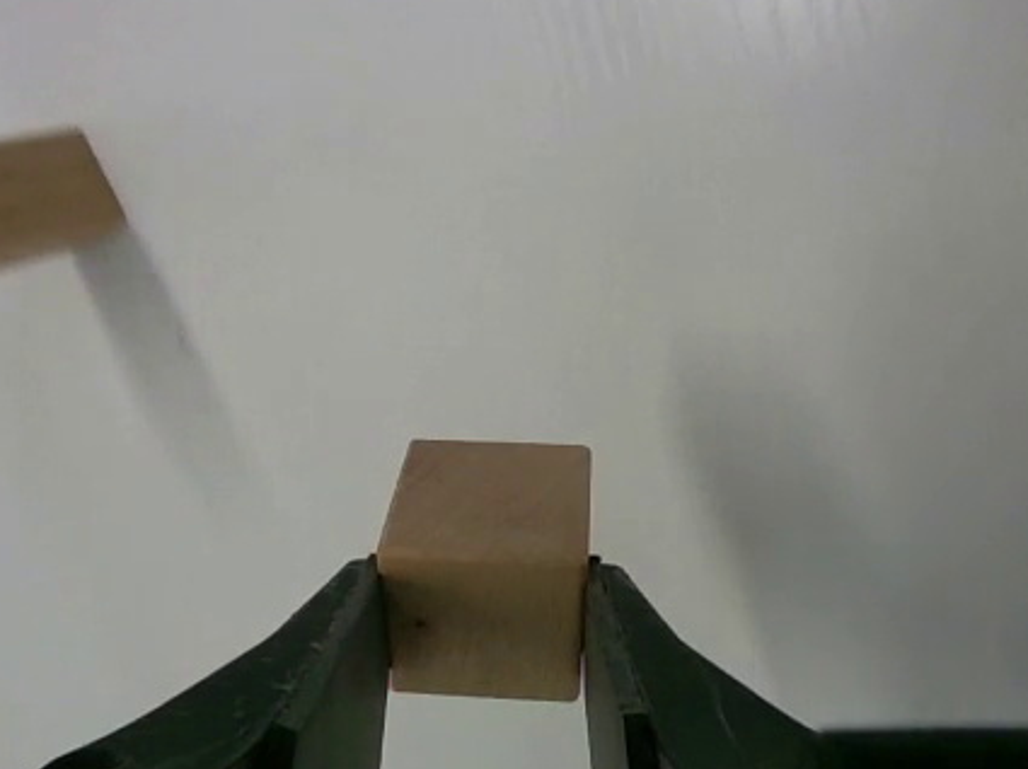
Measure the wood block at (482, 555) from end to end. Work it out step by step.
True span ≈ 4.1 cm
Opposite edges: (476, 694), (488, 443)
Span in pixels = √((488 - 476)² + (694 - 443)²) = 251 px
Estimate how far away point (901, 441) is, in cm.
22.4
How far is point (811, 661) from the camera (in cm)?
25.9
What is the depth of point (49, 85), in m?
0.29
